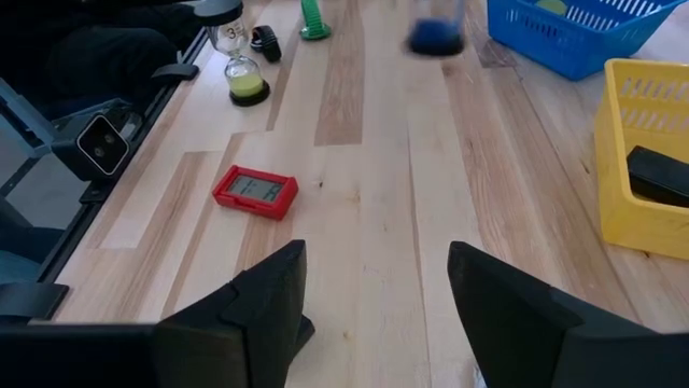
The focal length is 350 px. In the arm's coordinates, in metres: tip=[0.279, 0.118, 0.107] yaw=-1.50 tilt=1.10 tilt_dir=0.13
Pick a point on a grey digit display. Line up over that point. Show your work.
Grey digit display: at (256, 189)
Spot straight below the gripper: (388, 371)
Offset right in the image ~ -0.096 m
Offset up in the image ~ 0.140 m
Image right, in the arm's axes = (cos(yaw), sin(yaw)) = (cos(-1.50), sin(-1.50)) = (0.071, -0.997)
Image up, in the arm's axes = (-sin(yaw), cos(yaw)) = (0.997, 0.071)
Move = offset right * image right + offset up * image up = -0.096 * (0.071, -0.997) + 0.140 * (0.997, 0.071) = (0.133, 0.106) m
Goal = tip + move = (0.279, 0.118) + (0.133, 0.106) = (0.412, 0.224) m
Distance to move = sqrt(0.133**2 + 0.106**2) = 0.170 m
Lined up to begin with (within 0.02 m)? 0.170 >= 0.02, so no
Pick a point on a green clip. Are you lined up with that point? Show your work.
Green clip: at (317, 31)
Spot straight below the gripper: (388, 371)
Offset right in the image ~ -0.059 m
Offset up in the image ~ 0.416 m
Image right, in the arm's axes = (cos(yaw), sin(yaw)) = (cos(-1.50), sin(-1.50)) = (0.071, -0.997)
Image up, in the arm's axes = (-sin(yaw), cos(yaw)) = (0.997, 0.071)
Move = offset right * image right + offset up * image up = -0.059 * (0.071, -0.997) + 0.416 * (0.997, 0.071) = (0.411, 0.088) m
Goal = tip + move = (0.279, 0.118) + (0.411, 0.088) = (0.690, 0.206) m
Distance to move = sqrt(0.411**2 + 0.088**2) = 0.420 m
Lined up (within 0.02 m)? 0.420 >= 0.02, so no
